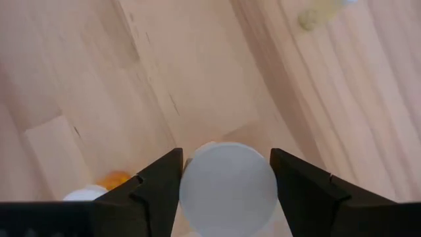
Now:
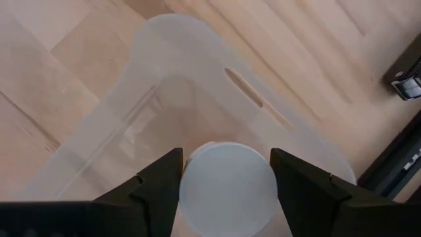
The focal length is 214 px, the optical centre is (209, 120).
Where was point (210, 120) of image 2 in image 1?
hidden
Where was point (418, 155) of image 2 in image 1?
out of view
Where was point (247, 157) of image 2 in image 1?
moved
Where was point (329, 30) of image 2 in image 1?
[415, 184]
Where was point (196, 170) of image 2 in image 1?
moved
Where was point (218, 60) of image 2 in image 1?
hidden
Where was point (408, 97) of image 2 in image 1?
out of view
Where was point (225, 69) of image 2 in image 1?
hidden
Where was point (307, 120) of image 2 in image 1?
out of view
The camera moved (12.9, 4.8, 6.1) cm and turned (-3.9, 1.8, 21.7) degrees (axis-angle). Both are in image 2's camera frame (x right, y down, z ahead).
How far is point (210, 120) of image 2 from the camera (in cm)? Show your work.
Same point in image 1: hidden, so can't triangulate
Depth ≈ 18.3 cm
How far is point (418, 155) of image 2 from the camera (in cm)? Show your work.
Same point in image 1: out of view, so can't triangulate
Depth ≈ 18.9 cm
